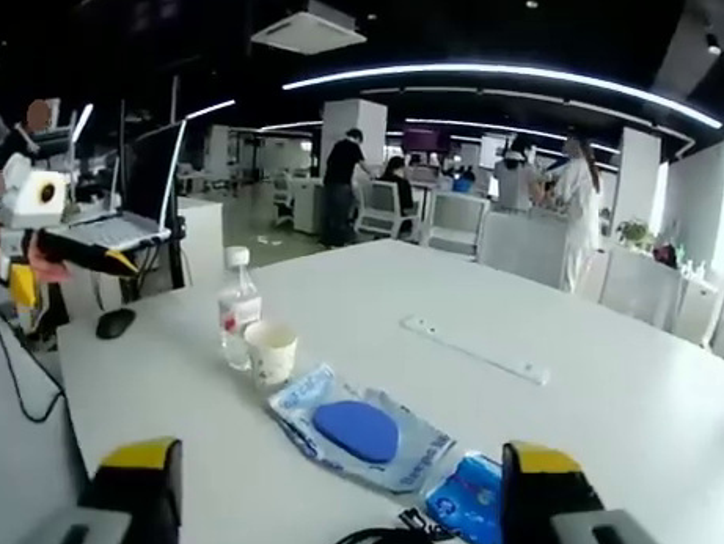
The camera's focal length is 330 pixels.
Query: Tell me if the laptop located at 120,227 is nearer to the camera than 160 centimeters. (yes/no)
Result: Yes.
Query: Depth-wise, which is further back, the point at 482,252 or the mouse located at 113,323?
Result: My answer is the point at 482,252.
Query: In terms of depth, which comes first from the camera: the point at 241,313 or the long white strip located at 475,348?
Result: The point at 241,313 is nearer.
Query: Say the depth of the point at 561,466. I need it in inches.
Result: Close to 2.9 inches.
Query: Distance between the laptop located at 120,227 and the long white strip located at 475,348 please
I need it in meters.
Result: Straight line: 0.860 meters.
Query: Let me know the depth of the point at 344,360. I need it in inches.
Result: Around 19.7 inches.
